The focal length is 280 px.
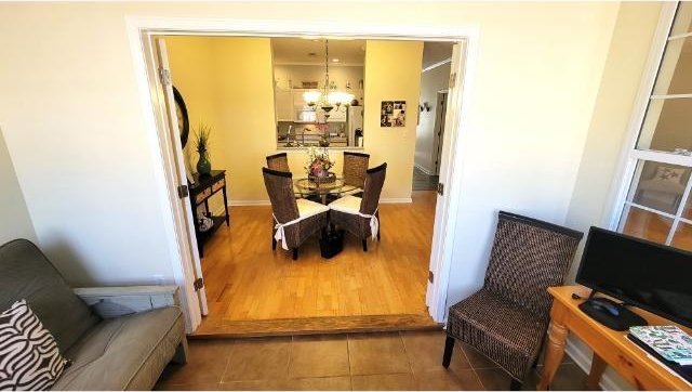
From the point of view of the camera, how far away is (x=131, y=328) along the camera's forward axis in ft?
5.12

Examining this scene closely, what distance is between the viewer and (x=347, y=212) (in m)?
3.18

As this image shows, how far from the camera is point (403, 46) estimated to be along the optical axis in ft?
14.7

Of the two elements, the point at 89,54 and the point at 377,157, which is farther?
the point at 377,157

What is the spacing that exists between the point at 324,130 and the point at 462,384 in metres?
5.61

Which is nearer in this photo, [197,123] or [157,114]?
[157,114]

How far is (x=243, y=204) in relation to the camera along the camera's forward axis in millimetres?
4934

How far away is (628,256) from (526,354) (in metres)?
0.68

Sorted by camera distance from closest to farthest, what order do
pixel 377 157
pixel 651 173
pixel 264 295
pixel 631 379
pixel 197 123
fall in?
pixel 631 379
pixel 651 173
pixel 264 295
pixel 197 123
pixel 377 157

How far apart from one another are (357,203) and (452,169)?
5.37 feet

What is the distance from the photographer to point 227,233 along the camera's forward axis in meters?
3.80

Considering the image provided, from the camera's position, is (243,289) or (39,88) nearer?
(39,88)

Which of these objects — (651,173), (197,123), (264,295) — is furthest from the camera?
(197,123)

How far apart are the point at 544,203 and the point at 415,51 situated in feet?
11.6

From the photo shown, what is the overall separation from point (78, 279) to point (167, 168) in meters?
1.05

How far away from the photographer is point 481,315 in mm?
1687

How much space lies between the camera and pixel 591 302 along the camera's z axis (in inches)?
53.6

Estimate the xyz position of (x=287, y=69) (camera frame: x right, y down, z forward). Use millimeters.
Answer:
(-1447, -3093, 6898)

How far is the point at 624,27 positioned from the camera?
1537 mm

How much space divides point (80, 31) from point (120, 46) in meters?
0.20

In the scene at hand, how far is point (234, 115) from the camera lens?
4520 millimetres

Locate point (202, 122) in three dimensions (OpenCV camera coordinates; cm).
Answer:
(-203, -103, 398)

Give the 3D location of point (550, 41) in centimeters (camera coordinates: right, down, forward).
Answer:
(118, -89, 161)
